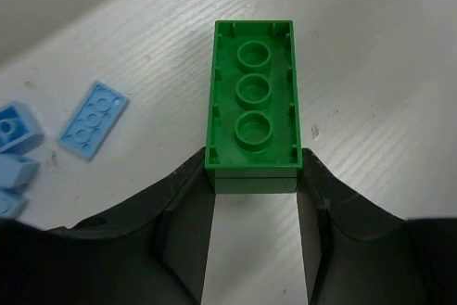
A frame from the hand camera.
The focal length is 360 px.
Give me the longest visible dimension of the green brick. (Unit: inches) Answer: At full length, the green brick measures close to 2.6 inches.
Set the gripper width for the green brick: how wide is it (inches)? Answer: The physical width of the green brick comes out to 1.3 inches.
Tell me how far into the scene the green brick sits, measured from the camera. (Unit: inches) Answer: The green brick sits 5.1 inches from the camera.
